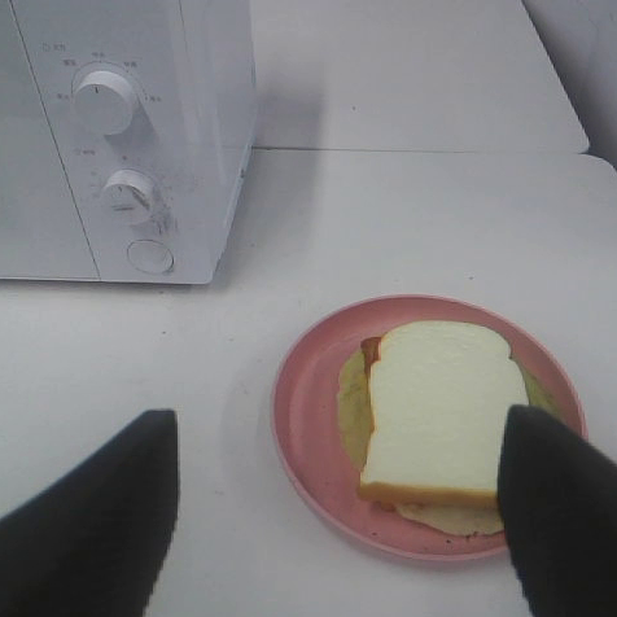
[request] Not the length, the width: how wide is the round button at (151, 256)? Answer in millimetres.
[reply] 35 millimetres.
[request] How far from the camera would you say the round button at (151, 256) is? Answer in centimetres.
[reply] 51.9 centimetres.
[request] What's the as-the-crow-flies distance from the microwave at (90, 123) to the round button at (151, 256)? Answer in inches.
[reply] 5.0 inches.
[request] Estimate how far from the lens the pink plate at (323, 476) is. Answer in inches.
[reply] 16.7 inches.
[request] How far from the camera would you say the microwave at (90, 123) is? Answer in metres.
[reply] 0.422 metres.
